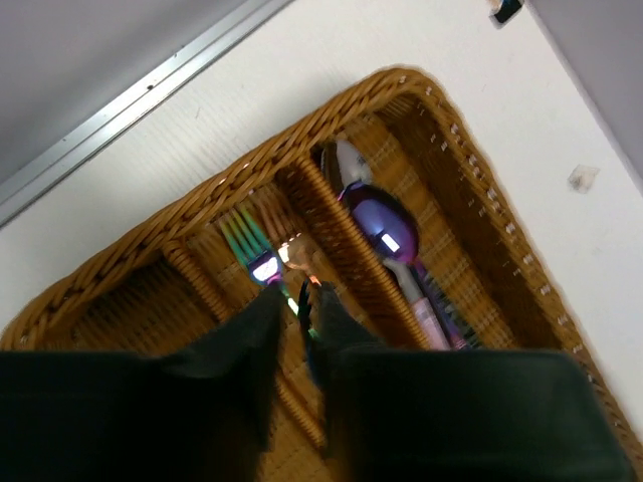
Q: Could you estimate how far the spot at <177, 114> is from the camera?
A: It's 10.3in away.
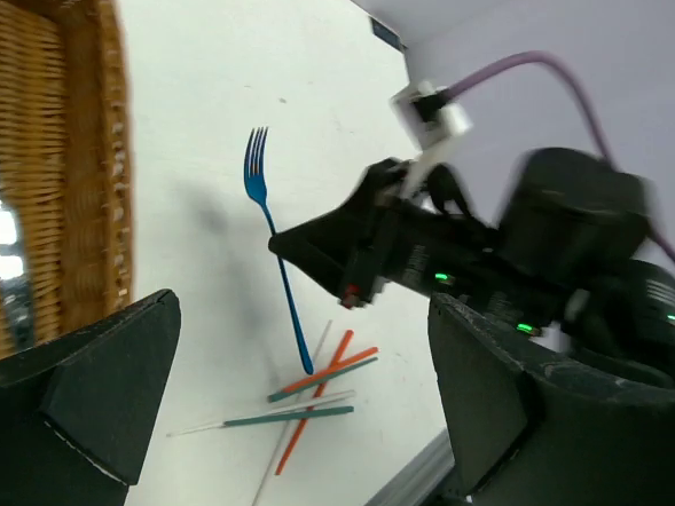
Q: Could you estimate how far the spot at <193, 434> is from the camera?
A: It's 14.0in away.
